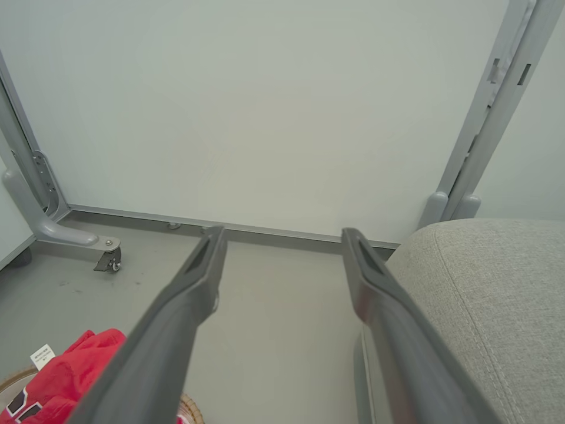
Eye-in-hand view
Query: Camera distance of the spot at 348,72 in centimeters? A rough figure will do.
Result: 52 centimeters.
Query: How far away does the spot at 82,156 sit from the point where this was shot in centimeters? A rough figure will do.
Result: 69 centimeters.
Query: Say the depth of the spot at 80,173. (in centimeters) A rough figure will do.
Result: 72 centimeters.
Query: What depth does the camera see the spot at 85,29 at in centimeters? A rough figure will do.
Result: 52 centimeters.
